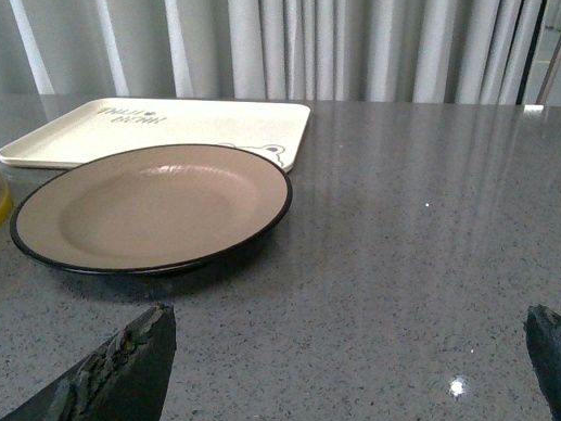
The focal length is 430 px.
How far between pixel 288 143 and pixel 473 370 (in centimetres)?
40.9

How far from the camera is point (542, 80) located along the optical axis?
0.822 m

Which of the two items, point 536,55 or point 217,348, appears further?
point 536,55

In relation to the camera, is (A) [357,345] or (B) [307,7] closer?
(A) [357,345]

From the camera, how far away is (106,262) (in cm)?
30.6

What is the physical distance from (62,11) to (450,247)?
2.610ft

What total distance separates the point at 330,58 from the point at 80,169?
49.1cm

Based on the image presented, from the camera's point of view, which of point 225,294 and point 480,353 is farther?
point 225,294

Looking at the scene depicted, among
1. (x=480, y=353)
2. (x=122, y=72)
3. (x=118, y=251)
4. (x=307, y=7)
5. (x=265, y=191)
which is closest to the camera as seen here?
(x=480, y=353)

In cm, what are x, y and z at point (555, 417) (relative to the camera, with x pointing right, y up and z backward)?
(5.8, -4.4, -8.6)

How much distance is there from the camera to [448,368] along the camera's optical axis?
10.26 inches

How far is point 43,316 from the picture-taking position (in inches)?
12.59

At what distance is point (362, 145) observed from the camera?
1.988 ft

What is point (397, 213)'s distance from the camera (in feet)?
1.429

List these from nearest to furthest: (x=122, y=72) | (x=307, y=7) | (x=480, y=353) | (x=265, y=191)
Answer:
1. (x=480, y=353)
2. (x=265, y=191)
3. (x=307, y=7)
4. (x=122, y=72)

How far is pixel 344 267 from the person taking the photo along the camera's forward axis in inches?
14.13

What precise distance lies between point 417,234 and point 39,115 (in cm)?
66.9

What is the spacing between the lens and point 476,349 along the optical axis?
0.273 m

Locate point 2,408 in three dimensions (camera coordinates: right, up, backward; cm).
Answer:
(-15.8, -11.3, -25.2)

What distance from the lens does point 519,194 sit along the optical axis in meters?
0.462

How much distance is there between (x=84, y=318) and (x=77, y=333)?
0.015 m

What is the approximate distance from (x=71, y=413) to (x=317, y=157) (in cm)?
51.9

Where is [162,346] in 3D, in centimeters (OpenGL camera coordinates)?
(-2.5, -2.9, -9.3)
